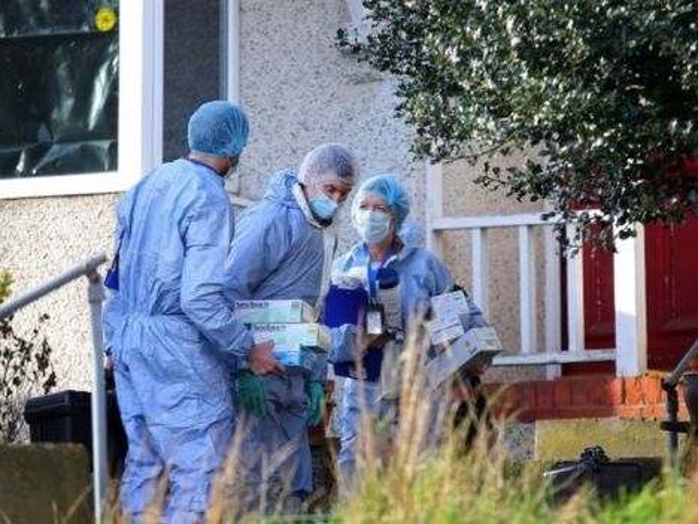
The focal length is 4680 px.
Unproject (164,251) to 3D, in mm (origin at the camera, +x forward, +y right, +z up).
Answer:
(16497, -649, 37)

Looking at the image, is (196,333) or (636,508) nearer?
(636,508)

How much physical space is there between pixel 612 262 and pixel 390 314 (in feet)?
18.2

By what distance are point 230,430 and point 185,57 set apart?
7391 millimetres

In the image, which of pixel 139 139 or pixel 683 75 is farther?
pixel 139 139

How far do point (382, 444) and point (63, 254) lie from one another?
9644 millimetres

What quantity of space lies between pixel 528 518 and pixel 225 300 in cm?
467

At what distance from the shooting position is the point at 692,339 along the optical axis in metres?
24.0

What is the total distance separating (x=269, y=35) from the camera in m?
24.2

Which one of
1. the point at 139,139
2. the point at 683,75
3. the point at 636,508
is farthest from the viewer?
the point at 139,139

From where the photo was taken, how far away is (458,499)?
1206cm

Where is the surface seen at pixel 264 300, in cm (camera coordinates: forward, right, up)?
(1690, -30, -14)

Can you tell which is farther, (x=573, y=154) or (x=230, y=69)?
(x=230, y=69)

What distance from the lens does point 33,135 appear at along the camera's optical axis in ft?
75.6

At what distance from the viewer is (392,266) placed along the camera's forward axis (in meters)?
19.7

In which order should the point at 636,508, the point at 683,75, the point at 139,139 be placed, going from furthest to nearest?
the point at 139,139, the point at 683,75, the point at 636,508

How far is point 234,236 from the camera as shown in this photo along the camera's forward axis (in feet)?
56.3

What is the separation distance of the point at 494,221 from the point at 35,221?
2.45m

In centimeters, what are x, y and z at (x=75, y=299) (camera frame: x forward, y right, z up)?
(2218, -130, -18)

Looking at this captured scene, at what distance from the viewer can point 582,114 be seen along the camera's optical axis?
16.4m

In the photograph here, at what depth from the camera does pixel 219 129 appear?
666 inches

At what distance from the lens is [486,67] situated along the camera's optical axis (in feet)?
56.1

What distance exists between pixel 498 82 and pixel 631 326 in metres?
5.72
